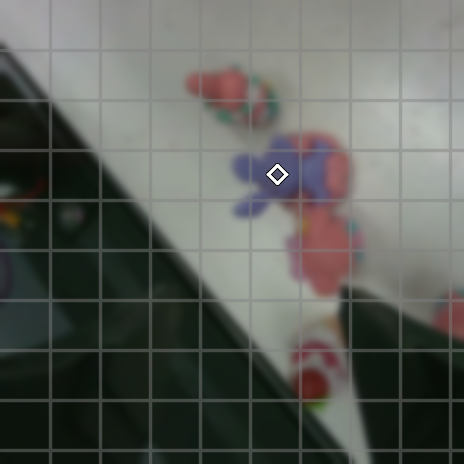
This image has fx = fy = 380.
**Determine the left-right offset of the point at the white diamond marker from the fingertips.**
The side-to-side move that centers the gripper on the point at the white diamond marker is 0.5 inches right.

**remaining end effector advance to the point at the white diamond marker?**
Projected onto the approach axis, the distance from the fingertips to the point at the white diamond marker comes to 3.9 inches.

